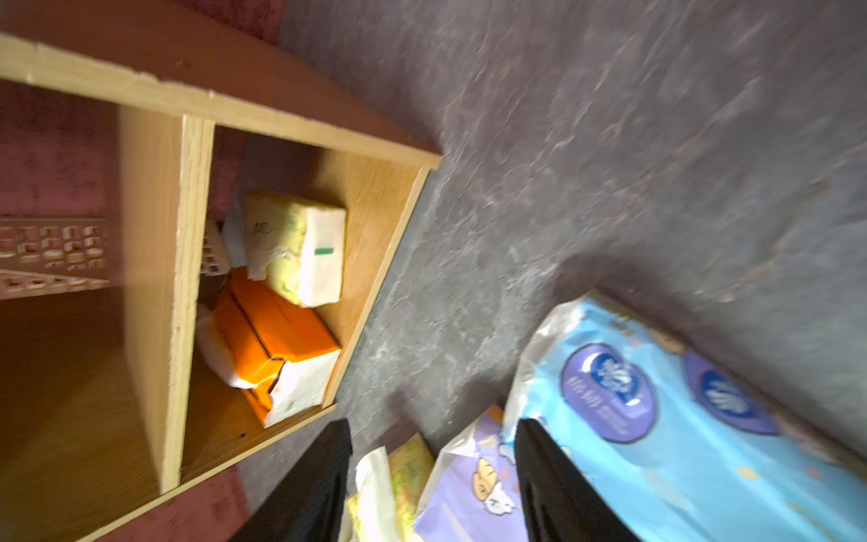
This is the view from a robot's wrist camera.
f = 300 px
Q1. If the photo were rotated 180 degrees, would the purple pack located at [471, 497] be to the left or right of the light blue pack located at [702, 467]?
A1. right

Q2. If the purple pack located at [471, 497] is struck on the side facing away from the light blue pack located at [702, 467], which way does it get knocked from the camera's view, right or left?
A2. right

